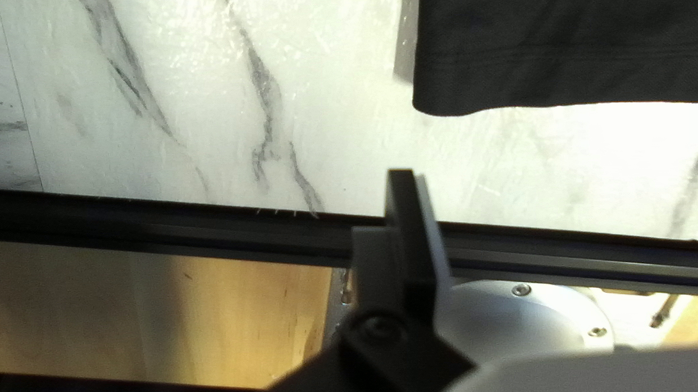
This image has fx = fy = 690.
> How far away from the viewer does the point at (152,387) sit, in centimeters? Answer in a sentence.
The distance from the camera to the point at (152,387) is 68.0 centimetres.
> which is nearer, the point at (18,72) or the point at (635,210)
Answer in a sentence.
For the point at (18,72) versus the point at (635,210), closer to the camera is the point at (18,72).
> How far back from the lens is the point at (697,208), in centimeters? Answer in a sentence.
The camera sees the point at (697,208) at a depth of 32.6 centimetres.
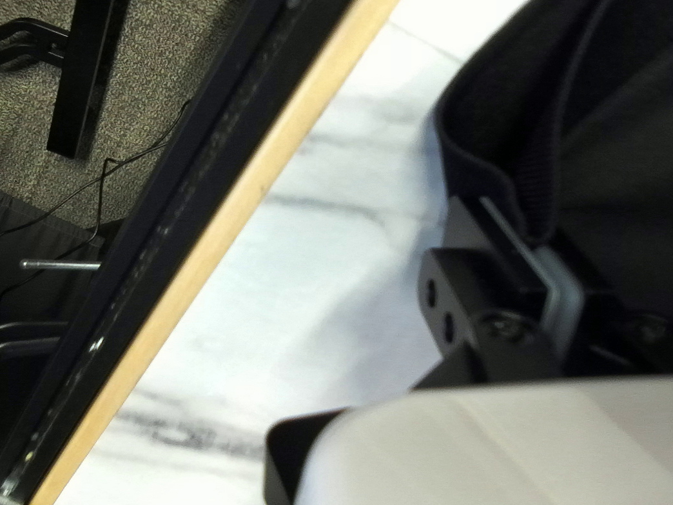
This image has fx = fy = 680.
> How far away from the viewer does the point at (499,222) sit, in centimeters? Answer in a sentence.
The distance from the camera to the point at (499,222) is 14.3 centimetres.
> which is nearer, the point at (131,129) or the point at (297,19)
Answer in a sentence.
For the point at (131,129) versus the point at (297,19), closer to the camera is the point at (297,19).
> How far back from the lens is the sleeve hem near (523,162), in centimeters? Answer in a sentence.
The camera sees the sleeve hem near (523,162) at a depth of 17.0 centimetres.
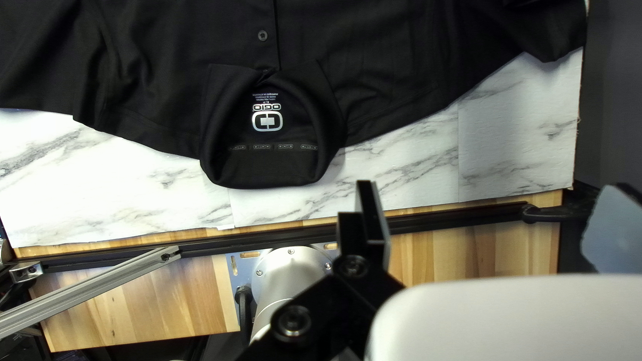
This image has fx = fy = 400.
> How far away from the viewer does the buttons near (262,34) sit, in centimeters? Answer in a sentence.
The distance from the camera to the buttons near (262,34) is 46.7 centimetres.
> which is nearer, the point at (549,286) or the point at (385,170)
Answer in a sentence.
For the point at (549,286) versus the point at (385,170), closer to the camera is the point at (549,286).
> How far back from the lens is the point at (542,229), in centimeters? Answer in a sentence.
The camera sees the point at (542,229) at a depth of 56.0 centimetres.
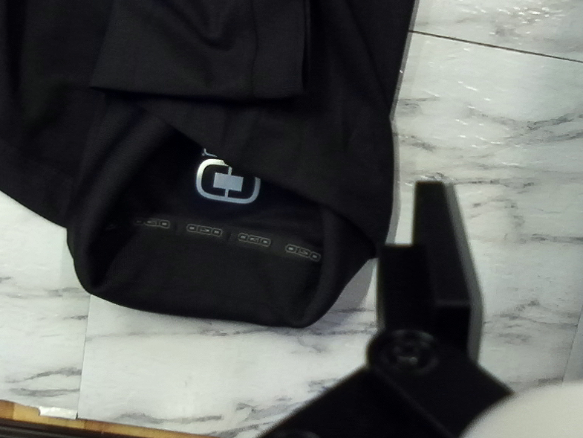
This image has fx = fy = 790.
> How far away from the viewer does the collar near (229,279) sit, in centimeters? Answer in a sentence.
The distance from the camera to the collar near (229,279) is 47.7 centimetres.
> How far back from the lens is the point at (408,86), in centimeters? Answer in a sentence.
The camera sees the point at (408,86) at a depth of 45.5 centimetres.
